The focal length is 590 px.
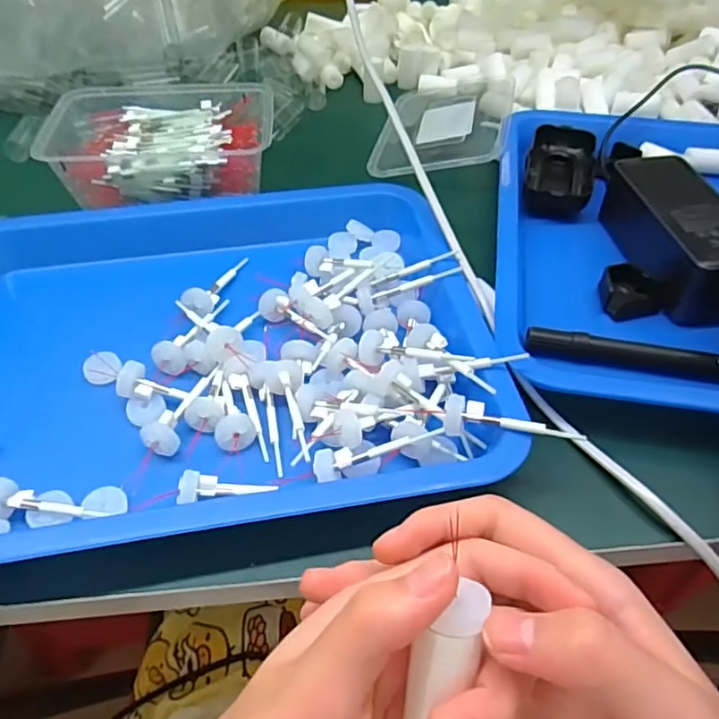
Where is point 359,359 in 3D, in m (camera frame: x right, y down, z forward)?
(0.000, 0.000, 0.339)

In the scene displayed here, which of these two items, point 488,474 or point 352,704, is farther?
point 488,474

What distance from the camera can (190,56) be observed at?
2.026 feet

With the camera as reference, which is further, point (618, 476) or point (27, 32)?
point (27, 32)

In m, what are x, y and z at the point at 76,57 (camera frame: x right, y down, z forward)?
(-0.277, -0.296, 0.577)

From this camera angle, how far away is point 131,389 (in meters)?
0.328

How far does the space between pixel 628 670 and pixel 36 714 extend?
43.1 cm

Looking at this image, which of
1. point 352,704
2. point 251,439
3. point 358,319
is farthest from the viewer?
point 358,319

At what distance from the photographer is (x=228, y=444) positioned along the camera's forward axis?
30.8 cm

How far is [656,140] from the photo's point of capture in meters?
0.500

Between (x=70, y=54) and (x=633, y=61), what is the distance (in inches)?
22.13

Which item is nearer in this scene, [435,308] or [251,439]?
[251,439]

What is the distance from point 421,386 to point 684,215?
212 millimetres

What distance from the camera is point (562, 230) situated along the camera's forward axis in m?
0.459

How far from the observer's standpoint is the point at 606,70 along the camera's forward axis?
1.947 ft

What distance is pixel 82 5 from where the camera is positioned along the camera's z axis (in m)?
0.551

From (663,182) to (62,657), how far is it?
1001mm

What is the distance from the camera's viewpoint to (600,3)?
0.677 metres

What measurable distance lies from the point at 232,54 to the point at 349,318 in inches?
16.04

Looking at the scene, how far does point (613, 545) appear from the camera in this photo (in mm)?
301

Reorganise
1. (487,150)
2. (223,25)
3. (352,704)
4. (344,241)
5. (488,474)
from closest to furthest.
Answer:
(352,704), (488,474), (344,241), (487,150), (223,25)

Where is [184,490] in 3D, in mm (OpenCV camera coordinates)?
(-83, 62, 280)

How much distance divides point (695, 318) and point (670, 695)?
0.294m
